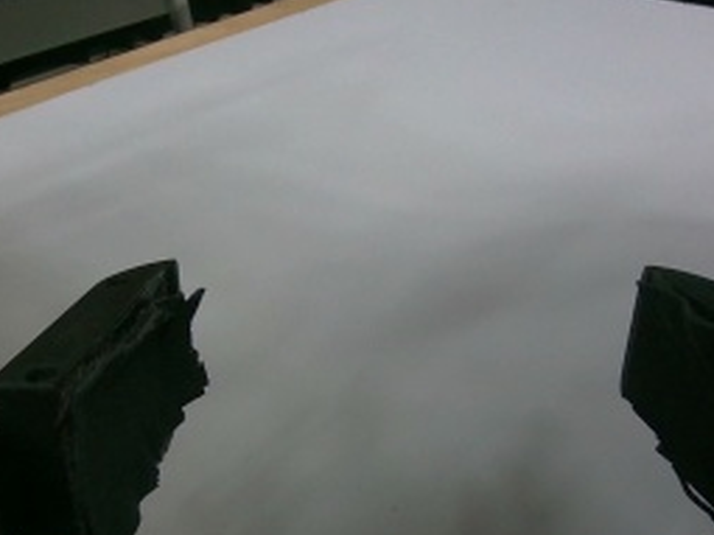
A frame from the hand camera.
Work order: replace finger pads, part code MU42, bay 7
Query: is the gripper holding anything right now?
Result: No, there's nothing between the fingers.
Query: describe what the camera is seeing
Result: Two dark gripper fingers with ragged inner edges are open over an empty white surface, with a light wood-coloured edge at the upper left.
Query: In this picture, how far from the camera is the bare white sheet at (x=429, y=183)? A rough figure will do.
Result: 320mm.
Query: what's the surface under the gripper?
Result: Plain white surface
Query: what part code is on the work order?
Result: MU42
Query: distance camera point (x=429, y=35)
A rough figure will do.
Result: 486mm.
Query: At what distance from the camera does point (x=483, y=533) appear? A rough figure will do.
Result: 175mm.
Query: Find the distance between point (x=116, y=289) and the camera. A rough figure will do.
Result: 87mm.
